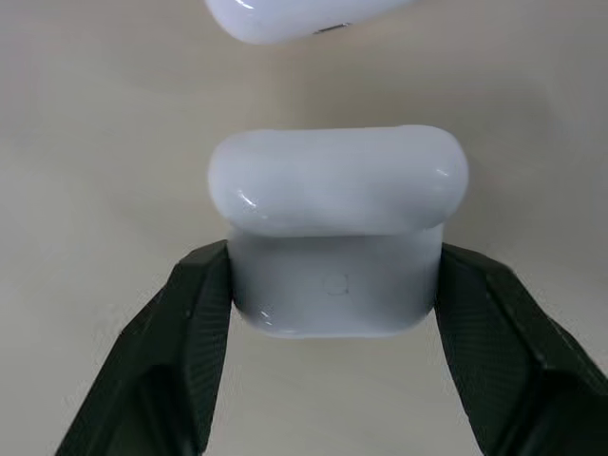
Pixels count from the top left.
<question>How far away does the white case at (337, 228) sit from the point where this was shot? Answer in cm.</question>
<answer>The depth is 7.5 cm.</answer>
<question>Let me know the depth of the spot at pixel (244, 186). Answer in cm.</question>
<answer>The spot at pixel (244, 186) sits about 7.1 cm away.</answer>
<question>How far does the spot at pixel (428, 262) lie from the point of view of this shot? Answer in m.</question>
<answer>I'd estimate 0.082 m.</answer>
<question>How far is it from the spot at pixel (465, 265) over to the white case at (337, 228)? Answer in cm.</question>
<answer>My estimate is 2.8 cm.</answer>
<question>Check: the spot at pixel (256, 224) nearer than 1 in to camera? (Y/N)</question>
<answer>N.</answer>
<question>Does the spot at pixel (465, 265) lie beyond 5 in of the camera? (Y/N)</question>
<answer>N.</answer>
